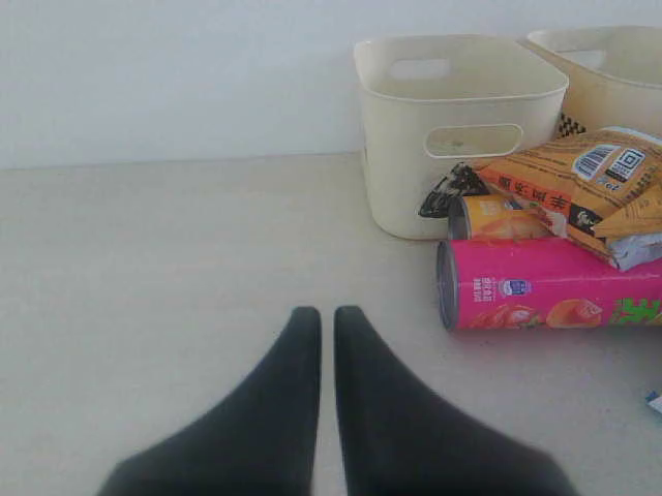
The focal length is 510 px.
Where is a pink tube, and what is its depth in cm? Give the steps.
Location: (559, 299)
Edge pixels: (548, 238), (550, 328)
Apparent span = √((550 - 548)² + (328 - 238)²) = 90 px
Real span ≈ 6.3 cm
Depth = focal length × real span / apparent span = 510 × 6.3 / 90 = 35.7 cm
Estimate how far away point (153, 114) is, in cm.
64.7
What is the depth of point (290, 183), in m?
0.615
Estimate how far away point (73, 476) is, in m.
0.294
